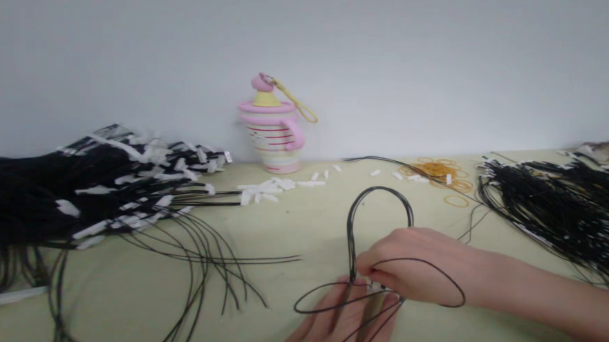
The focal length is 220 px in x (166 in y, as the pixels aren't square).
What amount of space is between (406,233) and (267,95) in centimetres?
38.5

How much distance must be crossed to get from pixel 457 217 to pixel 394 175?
0.618ft

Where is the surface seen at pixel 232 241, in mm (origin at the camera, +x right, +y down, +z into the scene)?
(-87, 122, 317)

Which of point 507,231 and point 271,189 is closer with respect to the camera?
point 507,231

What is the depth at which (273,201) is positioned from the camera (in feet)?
1.30

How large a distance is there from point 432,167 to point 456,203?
6.95 inches

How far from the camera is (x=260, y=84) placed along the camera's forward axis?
417mm

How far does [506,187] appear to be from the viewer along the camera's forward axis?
1.145 feet

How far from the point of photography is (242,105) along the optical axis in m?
0.45

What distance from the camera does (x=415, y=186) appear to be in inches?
15.60

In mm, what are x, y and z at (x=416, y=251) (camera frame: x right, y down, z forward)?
(76, 75, 134)

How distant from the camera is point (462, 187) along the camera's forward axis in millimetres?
376

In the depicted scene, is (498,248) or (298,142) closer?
(498,248)

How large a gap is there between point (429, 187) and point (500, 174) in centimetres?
20.0

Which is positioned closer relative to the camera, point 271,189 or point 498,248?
point 498,248

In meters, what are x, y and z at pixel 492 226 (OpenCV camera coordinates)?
(0.277, 0.111, 0.255)

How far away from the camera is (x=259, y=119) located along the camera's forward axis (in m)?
0.43

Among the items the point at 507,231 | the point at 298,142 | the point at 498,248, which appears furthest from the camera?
the point at 298,142

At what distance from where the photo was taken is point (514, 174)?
38.9 centimetres

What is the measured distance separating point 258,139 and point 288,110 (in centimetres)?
8.5

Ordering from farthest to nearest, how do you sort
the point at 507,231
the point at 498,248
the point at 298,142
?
the point at 298,142 → the point at 507,231 → the point at 498,248

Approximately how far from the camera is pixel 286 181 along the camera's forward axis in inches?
17.88

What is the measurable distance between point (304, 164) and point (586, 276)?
0.53 metres
